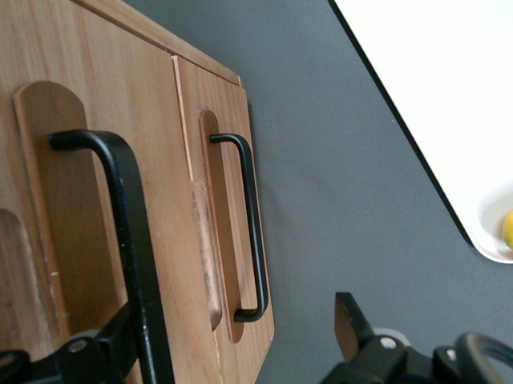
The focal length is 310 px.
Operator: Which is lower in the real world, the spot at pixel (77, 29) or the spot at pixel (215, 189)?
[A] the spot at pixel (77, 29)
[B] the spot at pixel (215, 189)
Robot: [B]
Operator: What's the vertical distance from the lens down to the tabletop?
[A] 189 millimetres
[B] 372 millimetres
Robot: [B]
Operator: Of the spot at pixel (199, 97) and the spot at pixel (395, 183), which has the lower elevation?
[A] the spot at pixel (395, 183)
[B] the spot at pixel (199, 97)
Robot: [A]
